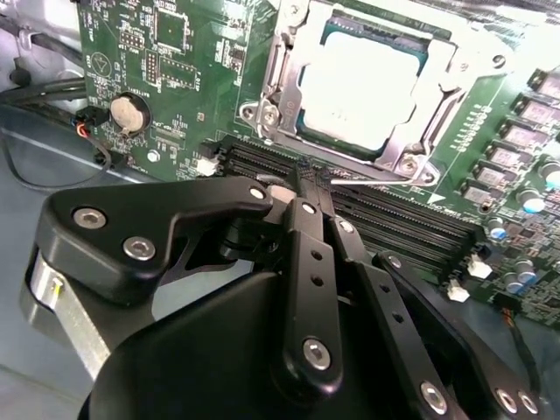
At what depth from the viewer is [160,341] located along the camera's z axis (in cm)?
5.9

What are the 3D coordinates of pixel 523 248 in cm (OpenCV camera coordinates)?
(12.5, 2.1, 17.5)

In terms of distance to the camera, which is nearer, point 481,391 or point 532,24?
point 481,391

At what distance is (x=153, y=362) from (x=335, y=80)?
12.9 cm

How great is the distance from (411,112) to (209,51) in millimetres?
97

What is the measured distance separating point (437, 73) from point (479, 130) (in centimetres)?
3.4

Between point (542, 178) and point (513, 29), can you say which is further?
point (542, 178)

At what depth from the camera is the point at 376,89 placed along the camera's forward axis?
14.5 centimetres

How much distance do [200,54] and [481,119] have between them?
0.427ft

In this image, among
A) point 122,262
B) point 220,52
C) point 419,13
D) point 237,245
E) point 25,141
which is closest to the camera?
point 122,262

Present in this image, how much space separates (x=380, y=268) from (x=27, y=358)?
0.433 ft

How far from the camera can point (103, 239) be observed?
0.069m

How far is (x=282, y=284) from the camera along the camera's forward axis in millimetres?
83

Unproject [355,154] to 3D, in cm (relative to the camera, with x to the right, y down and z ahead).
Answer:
(3.7, -2.6, 16.7)

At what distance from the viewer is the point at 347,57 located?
0.141 meters

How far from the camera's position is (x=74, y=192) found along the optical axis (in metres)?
0.076

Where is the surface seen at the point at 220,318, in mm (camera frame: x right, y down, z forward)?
(-12, 22, 70)

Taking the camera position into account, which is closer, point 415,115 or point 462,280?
point 415,115

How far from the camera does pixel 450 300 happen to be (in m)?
0.198

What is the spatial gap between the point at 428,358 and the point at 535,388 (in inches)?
5.23

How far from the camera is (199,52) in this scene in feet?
0.541

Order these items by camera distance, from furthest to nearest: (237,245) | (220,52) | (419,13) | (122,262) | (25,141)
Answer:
(25,141) → (220,52) → (419,13) → (237,245) → (122,262)

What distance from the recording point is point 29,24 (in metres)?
0.199
